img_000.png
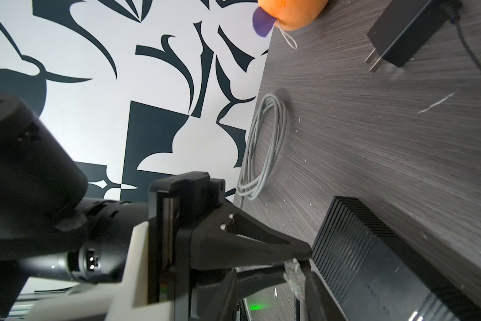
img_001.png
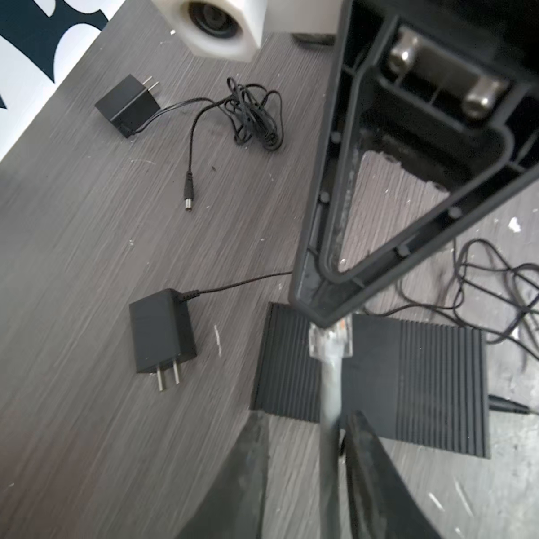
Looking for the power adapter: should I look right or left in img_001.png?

left

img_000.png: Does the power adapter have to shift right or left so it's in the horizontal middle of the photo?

left

